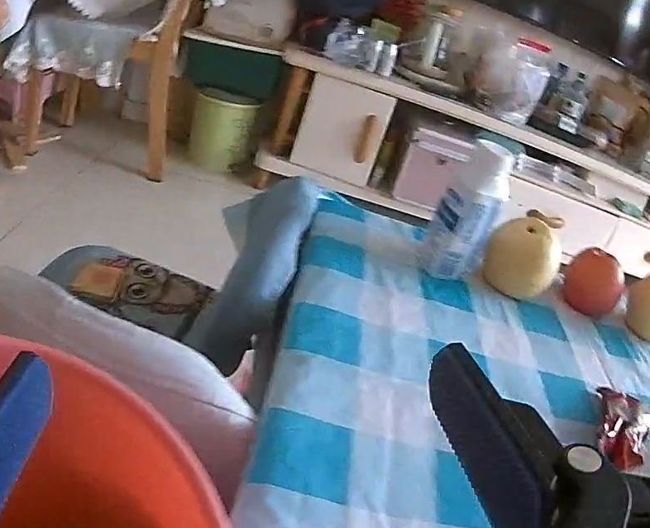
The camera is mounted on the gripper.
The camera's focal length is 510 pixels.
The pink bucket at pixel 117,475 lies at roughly 21.1 centimetres from the camera.
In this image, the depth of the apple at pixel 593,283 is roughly 50.8 centimetres.
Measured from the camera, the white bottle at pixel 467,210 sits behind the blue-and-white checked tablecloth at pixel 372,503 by 19.7 centimetres.
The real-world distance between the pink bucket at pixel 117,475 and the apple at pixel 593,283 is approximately 49.9 centimetres.
